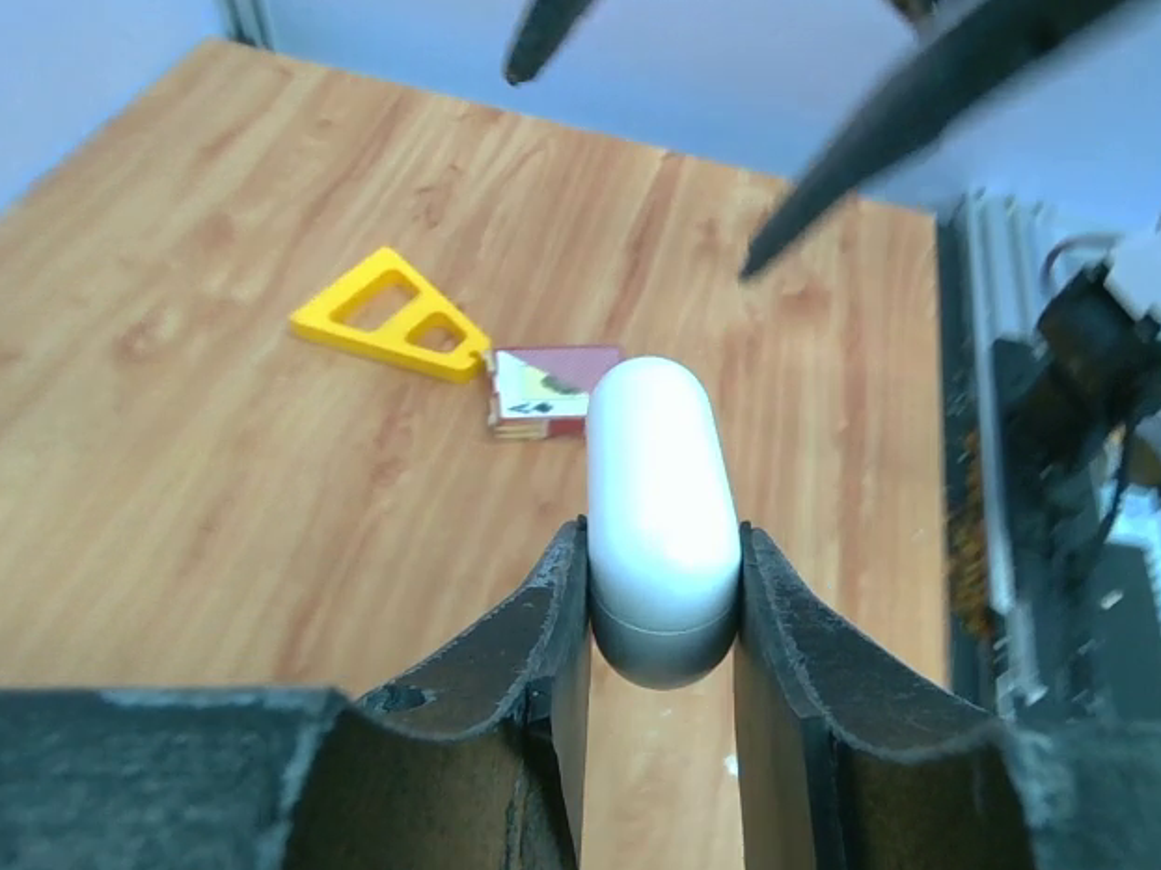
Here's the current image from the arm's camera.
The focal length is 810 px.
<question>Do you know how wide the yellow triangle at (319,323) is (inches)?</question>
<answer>4.6</answer>
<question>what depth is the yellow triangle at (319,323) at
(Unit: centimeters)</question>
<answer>54.6</answer>
